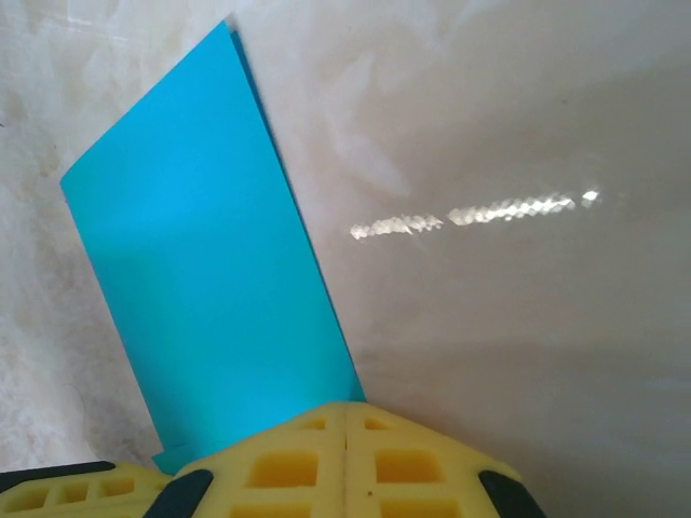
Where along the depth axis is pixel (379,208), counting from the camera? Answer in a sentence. Pixel (379,208) is at a depth of 8 cm.
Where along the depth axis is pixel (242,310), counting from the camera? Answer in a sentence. Pixel (242,310) is at a depth of 11 cm.
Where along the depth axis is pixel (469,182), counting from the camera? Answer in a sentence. Pixel (469,182) is at a depth of 7 cm.
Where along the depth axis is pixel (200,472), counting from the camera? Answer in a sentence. Pixel (200,472) is at a depth of 6 cm.
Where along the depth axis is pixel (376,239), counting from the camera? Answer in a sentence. Pixel (376,239) is at a depth of 8 cm.
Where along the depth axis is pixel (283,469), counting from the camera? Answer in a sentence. Pixel (283,469) is at a depth of 7 cm.
